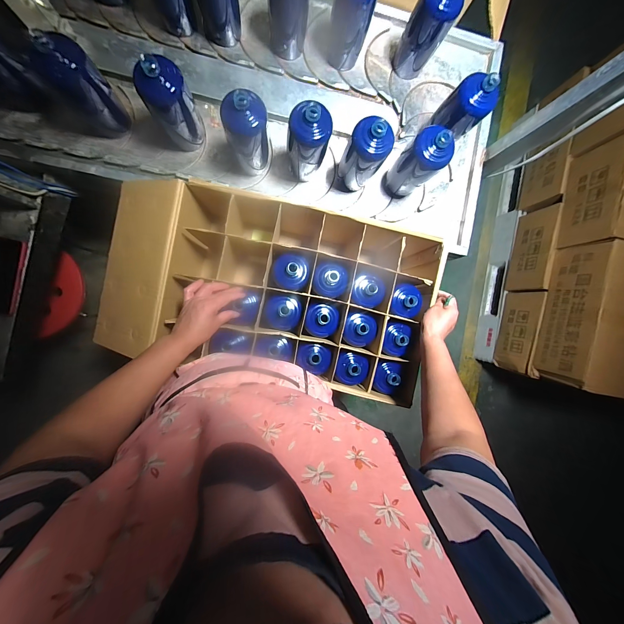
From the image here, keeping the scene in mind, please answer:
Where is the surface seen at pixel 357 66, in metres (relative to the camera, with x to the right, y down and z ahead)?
(0.107, -0.583, 0.643)

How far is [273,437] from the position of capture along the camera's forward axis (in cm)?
25.8

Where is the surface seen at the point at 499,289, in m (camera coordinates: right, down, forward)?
(0.948, -0.116, 1.373)

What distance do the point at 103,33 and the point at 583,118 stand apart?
0.973m

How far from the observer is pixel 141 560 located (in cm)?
14.0

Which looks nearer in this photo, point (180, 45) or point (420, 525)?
point (420, 525)

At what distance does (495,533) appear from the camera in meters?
0.202

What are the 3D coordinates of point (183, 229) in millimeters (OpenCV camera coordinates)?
(-259, -165, 544)

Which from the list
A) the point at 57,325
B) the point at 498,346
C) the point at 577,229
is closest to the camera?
the point at 57,325

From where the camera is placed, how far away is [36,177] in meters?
0.591

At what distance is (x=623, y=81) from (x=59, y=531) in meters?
0.850

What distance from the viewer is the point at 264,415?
284 millimetres

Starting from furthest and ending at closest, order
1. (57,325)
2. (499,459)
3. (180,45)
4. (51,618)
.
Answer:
(499,459) > (57,325) > (180,45) > (51,618)

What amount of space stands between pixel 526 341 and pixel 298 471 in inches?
52.89

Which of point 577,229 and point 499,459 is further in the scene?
point 499,459

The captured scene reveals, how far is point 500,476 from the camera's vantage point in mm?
315

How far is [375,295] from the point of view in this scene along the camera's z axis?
0.595 m

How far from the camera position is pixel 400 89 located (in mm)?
660

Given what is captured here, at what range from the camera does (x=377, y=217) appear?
66.3 centimetres

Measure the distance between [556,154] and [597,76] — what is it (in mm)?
945

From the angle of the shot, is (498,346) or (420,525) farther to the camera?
(498,346)

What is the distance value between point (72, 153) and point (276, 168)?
0.435 m

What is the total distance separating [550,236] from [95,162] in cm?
157.5
